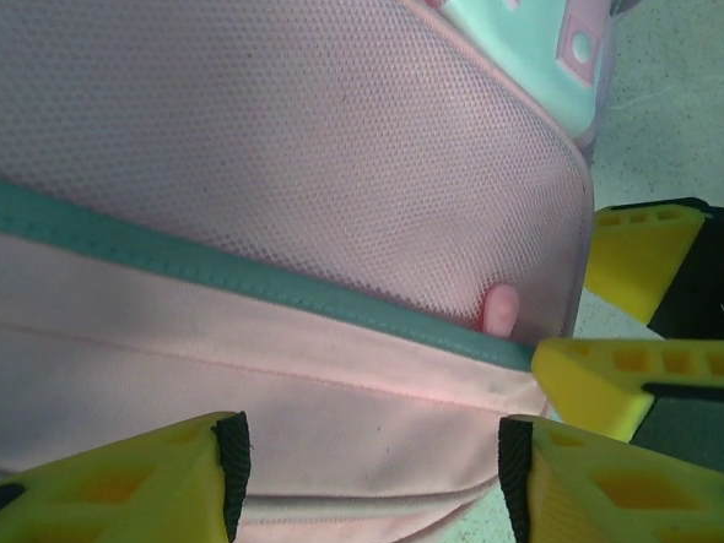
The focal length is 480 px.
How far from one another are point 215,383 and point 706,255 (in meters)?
0.200

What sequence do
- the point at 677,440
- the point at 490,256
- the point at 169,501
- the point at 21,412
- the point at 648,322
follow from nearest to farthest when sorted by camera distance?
the point at 169,501 < the point at 21,412 < the point at 677,440 < the point at 490,256 < the point at 648,322

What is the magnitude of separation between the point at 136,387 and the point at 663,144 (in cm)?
52.1

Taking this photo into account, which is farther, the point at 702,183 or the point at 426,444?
the point at 702,183

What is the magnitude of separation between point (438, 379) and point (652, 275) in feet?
0.401

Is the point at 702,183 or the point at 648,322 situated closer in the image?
the point at 648,322

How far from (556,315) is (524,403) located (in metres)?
0.037

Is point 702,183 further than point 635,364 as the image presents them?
Yes

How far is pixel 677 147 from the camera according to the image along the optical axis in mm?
480

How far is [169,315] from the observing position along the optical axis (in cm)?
11.1

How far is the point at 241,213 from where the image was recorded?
117mm

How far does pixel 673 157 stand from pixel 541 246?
15.99 inches

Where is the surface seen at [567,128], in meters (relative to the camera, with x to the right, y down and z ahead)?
(0.081, -0.056, 0.185)

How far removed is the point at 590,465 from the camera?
69 mm

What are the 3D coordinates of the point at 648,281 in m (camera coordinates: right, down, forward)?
(0.129, 0.004, 0.212)

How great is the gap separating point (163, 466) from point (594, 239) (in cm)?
19.9

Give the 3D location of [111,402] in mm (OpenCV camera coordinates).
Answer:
(-59, 31, 112)

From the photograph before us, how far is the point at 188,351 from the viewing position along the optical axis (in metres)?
0.116

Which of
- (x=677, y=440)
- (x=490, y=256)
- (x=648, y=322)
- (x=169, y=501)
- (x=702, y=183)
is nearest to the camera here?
(x=169, y=501)

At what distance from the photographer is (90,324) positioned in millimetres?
105

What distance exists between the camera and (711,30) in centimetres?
50.9

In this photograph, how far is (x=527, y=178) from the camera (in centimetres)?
16.5

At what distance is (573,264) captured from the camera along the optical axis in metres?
0.188
